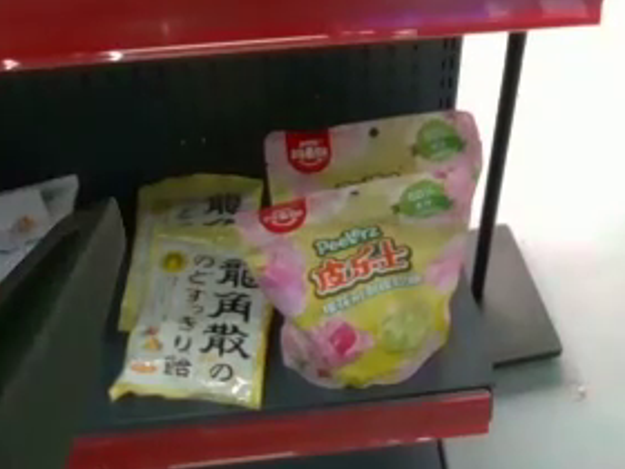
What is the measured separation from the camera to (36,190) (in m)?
0.735

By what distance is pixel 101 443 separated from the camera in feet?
2.027

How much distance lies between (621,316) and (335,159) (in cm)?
95.0

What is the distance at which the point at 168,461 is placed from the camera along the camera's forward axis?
629 mm

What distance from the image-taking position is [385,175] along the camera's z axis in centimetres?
55.7

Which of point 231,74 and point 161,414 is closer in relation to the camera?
point 161,414

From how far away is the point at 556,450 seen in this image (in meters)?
1.173

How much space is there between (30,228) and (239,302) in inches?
8.45

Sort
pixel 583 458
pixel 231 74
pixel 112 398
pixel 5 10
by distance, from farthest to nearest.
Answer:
pixel 583 458
pixel 231 74
pixel 112 398
pixel 5 10

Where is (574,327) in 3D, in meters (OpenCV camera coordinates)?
(0.471, 0.167, 1.299)

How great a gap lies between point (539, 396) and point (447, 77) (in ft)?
2.223

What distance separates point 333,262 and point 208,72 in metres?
0.273

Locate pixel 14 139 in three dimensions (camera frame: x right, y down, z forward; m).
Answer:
(-0.299, -0.095, 0.760)

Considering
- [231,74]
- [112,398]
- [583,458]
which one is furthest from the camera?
[583,458]

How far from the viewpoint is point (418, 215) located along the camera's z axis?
20.93 inches

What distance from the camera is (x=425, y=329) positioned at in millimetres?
609

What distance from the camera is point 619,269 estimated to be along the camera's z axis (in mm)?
1371

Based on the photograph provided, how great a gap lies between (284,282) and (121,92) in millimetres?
304

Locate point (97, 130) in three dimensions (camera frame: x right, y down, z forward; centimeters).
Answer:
(-21.6, -10.4, 75.9)

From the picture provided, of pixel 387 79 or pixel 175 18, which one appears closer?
pixel 175 18

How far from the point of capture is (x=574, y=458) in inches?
45.91

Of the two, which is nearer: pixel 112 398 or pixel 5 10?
pixel 5 10

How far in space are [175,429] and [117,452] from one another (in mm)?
54
